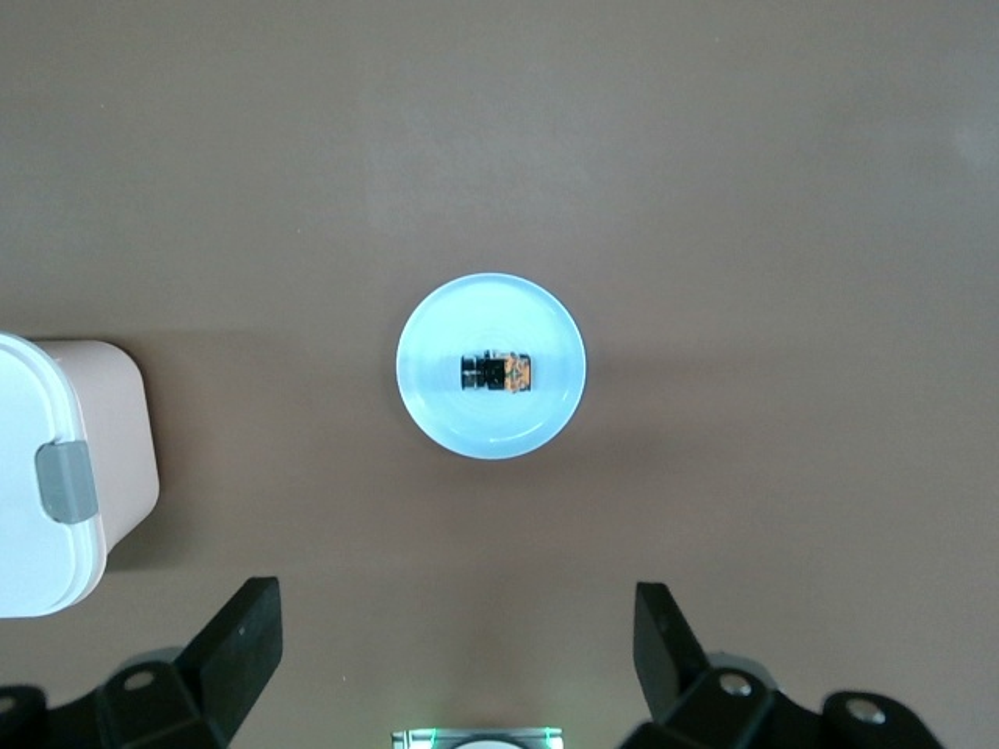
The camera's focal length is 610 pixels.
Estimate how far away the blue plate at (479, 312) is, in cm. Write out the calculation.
Real size ~ 18.3 cm
Edges: (397, 365), (584, 365)
Size in pixels = 584 - 397 = 187 px
Depth = focal length * real size / size in pixels = 610 * 18.3 / 187 = 59.7 cm
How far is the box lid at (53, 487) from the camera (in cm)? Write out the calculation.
Real size ~ 20.3 cm
Edges: (53, 361), (53, 612)
Size in pixels = 612 - 361 = 251 px
Depth = focal length * real size / size in pixels = 610 * 20.3 / 251 = 49.3 cm
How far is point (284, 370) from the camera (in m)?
0.610
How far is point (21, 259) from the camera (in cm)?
58.7
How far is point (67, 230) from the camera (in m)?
0.582
